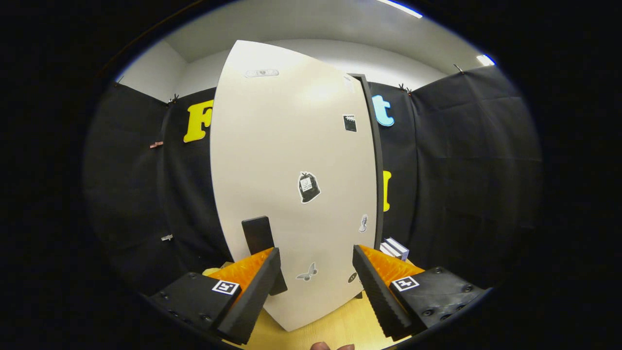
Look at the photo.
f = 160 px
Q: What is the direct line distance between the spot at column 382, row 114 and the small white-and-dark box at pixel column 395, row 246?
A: 86.1 centimeters
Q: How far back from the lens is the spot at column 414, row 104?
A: 86.6 centimeters
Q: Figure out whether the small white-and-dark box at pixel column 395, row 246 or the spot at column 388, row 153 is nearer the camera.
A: the small white-and-dark box at pixel column 395, row 246
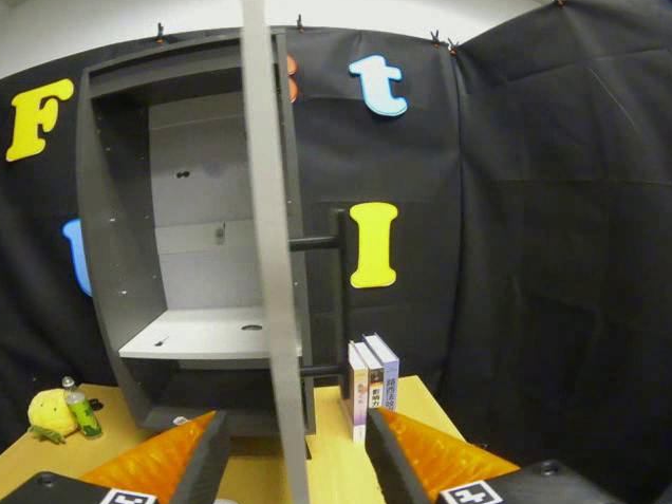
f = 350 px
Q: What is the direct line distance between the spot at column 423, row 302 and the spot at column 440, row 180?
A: 46.4 centimeters
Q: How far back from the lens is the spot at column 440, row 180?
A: 107.3 centimeters
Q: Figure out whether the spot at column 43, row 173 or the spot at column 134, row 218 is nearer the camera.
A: the spot at column 134, row 218
